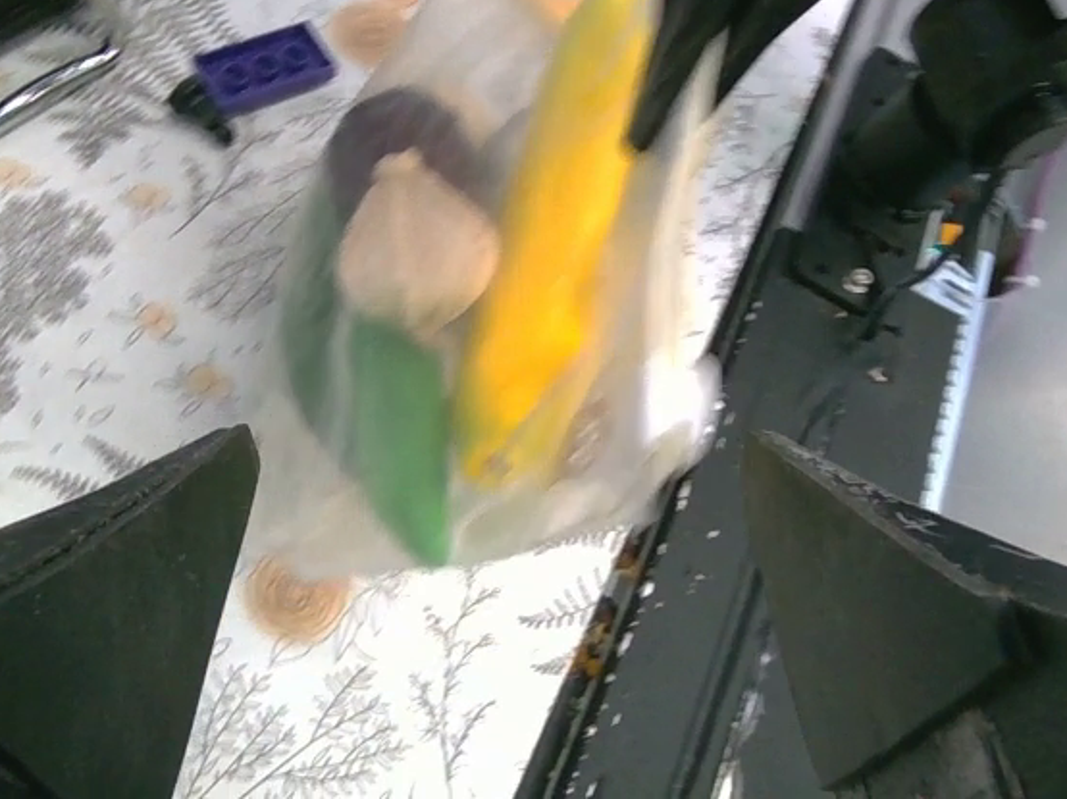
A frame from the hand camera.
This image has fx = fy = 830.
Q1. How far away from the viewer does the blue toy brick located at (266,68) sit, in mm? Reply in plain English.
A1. Its depth is about 415 mm.

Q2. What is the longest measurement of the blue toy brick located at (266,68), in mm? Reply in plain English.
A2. 65 mm or so.

